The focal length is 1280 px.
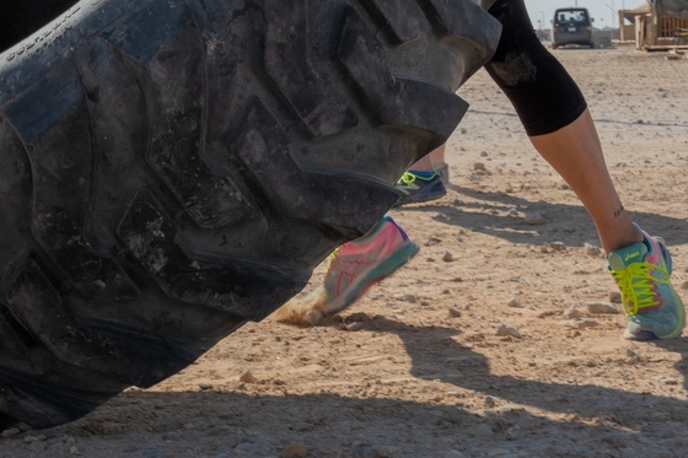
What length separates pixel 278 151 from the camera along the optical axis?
178 centimetres

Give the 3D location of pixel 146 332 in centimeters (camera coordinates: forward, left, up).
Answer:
(187, 29, -15)

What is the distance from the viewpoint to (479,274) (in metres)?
3.63

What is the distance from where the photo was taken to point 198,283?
5.97ft

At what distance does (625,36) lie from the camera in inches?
1708

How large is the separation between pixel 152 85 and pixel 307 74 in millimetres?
233

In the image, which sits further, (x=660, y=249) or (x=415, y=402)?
(x=660, y=249)

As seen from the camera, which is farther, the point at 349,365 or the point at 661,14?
the point at 661,14

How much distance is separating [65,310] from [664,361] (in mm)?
1292

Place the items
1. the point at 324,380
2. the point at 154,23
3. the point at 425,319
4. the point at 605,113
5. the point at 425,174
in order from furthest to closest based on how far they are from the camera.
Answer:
the point at 605,113, the point at 425,174, the point at 425,319, the point at 324,380, the point at 154,23

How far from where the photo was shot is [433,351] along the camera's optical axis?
2740mm

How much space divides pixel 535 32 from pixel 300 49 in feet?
3.97

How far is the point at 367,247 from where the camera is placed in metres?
3.01

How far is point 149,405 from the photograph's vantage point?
2.30 m

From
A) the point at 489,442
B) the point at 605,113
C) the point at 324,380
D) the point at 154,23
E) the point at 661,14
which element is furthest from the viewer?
the point at 661,14

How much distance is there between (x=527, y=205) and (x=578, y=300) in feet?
5.35

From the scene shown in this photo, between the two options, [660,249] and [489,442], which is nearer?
[489,442]

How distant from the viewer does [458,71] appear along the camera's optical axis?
2113 millimetres

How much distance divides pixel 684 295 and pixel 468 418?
1.22 metres

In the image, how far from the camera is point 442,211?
4.74 metres

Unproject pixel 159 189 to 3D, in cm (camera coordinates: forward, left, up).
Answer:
(174, 25, 5)

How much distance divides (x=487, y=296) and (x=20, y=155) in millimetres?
1845

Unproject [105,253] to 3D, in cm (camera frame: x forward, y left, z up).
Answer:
(175, 33, -3)
